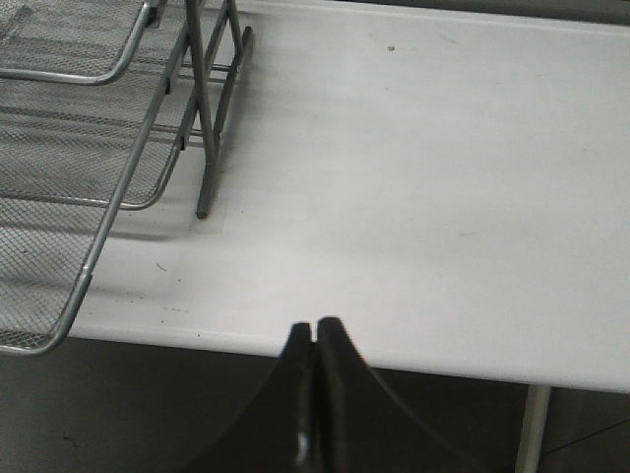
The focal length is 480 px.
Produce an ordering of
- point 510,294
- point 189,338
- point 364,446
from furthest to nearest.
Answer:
point 510,294 > point 189,338 > point 364,446

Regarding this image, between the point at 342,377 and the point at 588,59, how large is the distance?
0.653m

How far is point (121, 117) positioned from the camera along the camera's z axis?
1.616 feet

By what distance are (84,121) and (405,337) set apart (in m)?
0.374

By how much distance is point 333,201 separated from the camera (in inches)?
18.33

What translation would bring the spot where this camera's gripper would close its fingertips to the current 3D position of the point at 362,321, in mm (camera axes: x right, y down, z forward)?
(39, 47, 282)

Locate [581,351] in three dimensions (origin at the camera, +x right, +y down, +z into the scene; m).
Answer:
(0.215, 0.101, 0.391)

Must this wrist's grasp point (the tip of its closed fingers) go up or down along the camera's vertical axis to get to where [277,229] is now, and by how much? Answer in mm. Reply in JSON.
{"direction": "up", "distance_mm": 28}

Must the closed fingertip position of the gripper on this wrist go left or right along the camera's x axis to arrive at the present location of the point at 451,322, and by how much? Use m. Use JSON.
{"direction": "right", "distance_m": 0.112}

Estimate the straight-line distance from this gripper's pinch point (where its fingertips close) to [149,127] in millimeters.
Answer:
282

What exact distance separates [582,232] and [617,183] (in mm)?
81

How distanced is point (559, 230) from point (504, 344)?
135mm

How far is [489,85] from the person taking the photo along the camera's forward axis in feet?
1.858

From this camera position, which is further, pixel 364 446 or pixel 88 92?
pixel 88 92

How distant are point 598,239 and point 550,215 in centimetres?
4.6

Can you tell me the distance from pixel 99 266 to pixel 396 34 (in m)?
0.441

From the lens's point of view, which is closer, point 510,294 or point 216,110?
point 510,294

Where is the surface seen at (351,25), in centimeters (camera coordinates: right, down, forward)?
(5.1, -25.4, 61.9)

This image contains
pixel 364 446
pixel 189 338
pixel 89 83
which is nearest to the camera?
pixel 364 446

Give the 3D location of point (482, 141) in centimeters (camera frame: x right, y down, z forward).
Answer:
(18.1, -8.9, 51.7)

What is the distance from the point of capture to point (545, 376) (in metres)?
0.380

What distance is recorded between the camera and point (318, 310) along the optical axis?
402mm

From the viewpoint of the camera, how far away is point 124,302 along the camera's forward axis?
400 millimetres

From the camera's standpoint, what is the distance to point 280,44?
592 mm

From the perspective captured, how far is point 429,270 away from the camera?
427 mm

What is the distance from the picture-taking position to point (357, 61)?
581 millimetres

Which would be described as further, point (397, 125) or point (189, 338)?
point (397, 125)
